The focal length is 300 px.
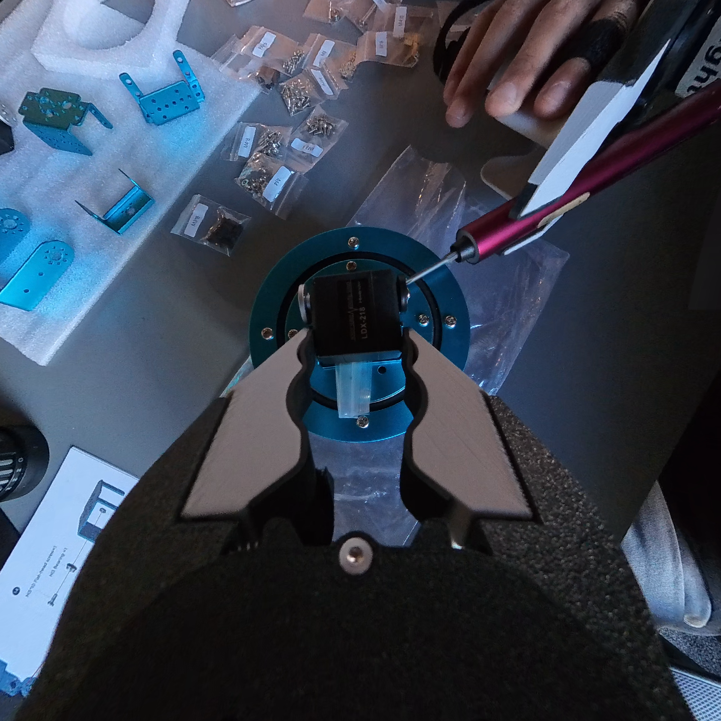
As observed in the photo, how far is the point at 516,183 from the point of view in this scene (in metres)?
0.19

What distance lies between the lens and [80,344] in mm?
251

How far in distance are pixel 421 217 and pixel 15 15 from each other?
46.8cm

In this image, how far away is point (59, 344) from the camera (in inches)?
9.83

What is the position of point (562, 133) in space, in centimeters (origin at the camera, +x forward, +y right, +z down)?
(13.9, 9.3, -10.4)

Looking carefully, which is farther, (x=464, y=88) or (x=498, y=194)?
(x=498, y=194)

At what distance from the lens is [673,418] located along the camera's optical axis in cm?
21.9

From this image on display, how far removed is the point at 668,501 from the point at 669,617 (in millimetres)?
122

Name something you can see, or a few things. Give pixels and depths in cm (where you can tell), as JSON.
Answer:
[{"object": "screwdriver", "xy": [585, 187], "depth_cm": 15.6}, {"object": "clear plastic bag", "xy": [507, 296]}, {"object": "printed instruction sheet", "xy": [58, 546], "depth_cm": 22.3}, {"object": "white foam sheet", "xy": [58, 195], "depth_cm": 27.1}, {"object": "black servo block", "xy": [357, 312], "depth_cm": 14.1}]

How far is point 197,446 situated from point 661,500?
49.6cm

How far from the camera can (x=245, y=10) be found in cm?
30.0

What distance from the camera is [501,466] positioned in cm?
7.2

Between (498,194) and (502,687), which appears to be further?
(498,194)

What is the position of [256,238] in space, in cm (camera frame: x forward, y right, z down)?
(25.8, -8.9, -10.4)

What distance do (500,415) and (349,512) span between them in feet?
0.56

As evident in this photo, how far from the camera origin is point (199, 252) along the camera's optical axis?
0.849 ft

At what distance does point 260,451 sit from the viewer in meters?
0.07

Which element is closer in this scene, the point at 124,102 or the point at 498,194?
the point at 498,194
